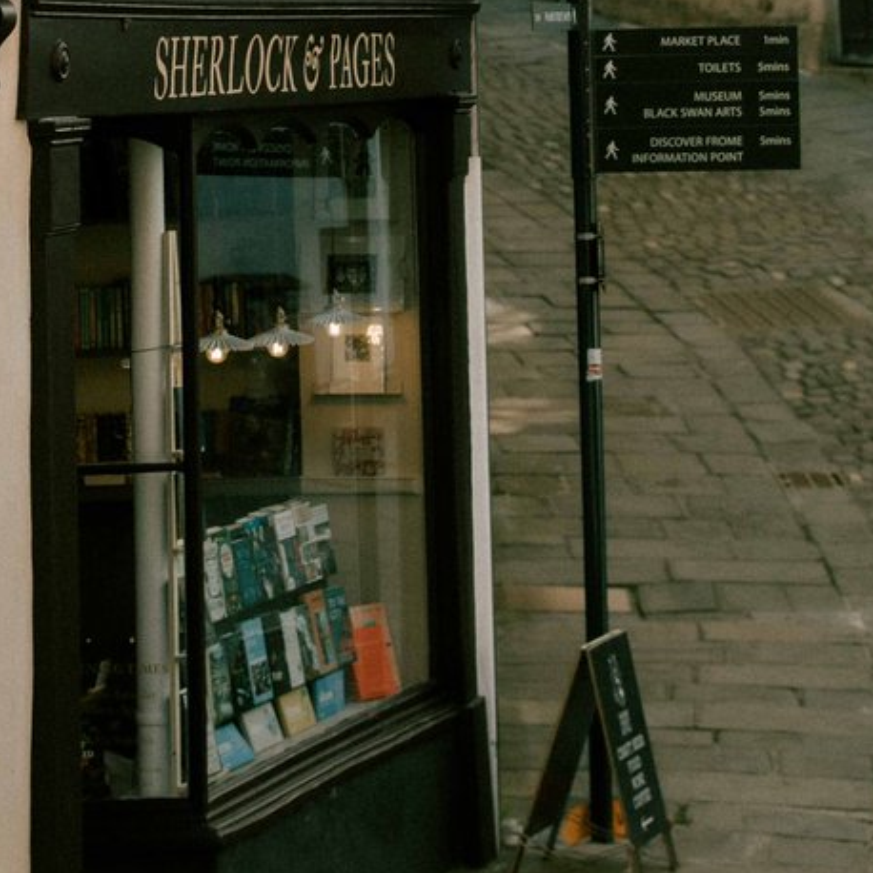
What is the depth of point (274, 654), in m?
10.188
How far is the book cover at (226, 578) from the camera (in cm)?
989.8
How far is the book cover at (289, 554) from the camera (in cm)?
1038.3
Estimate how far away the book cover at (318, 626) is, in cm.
1055.5
